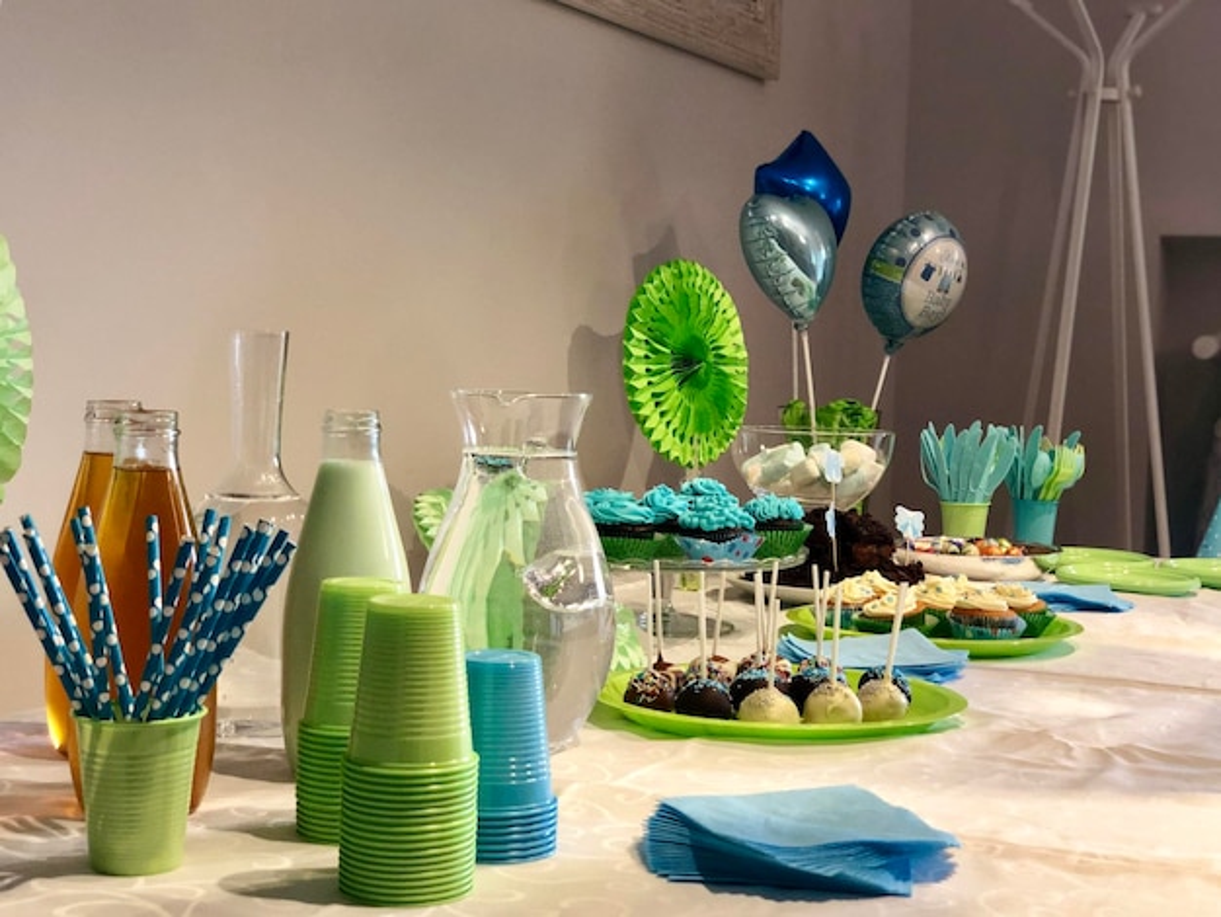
Physically, the glass carafe at 254,506 is about 1 ft in length.
The depth at the blue striped paper straw at 102,609 is 4 ft.
